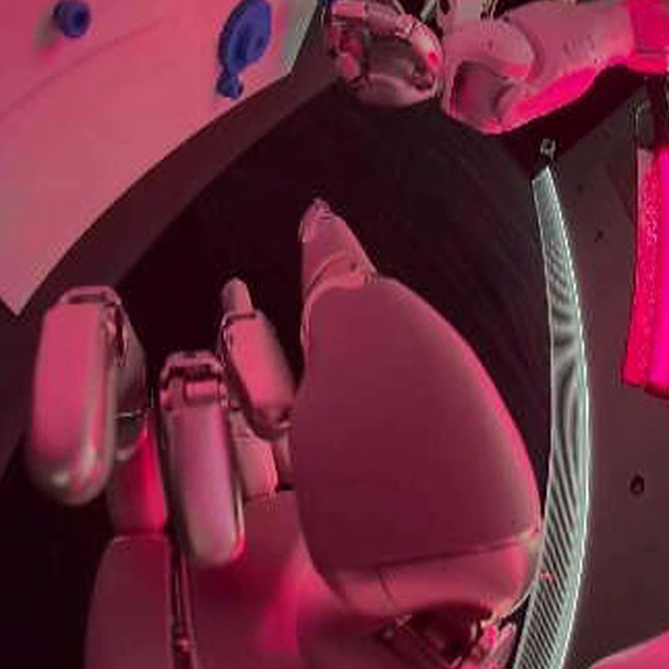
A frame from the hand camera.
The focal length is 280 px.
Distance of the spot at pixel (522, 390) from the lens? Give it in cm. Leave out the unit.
107.8
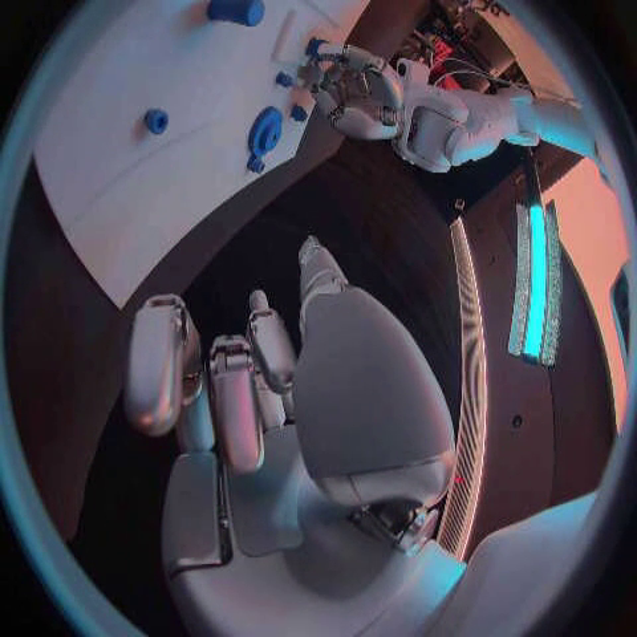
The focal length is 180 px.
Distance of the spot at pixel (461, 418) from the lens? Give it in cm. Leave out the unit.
94.9
